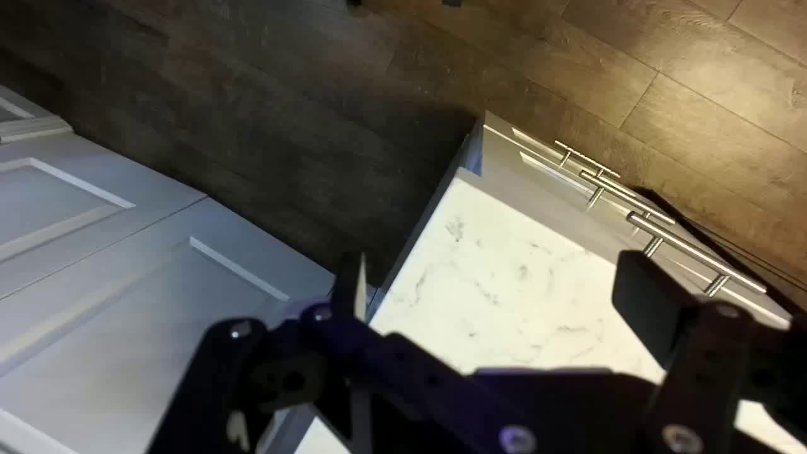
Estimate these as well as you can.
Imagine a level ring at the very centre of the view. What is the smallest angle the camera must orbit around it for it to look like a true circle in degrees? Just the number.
18
